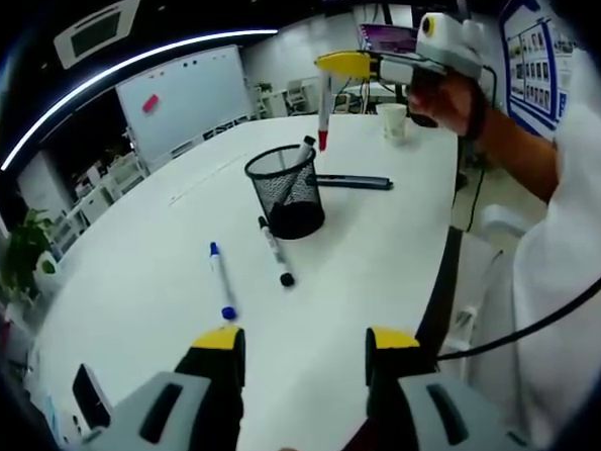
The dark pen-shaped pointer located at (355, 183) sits 33.5 centimeters from the camera.
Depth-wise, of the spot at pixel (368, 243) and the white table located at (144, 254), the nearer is the spot at pixel (368, 243).
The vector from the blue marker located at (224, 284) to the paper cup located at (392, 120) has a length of 46.3 centimeters.
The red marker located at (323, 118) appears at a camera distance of 24.0 centimeters.
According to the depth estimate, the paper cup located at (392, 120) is 40.9 centimeters from the camera.
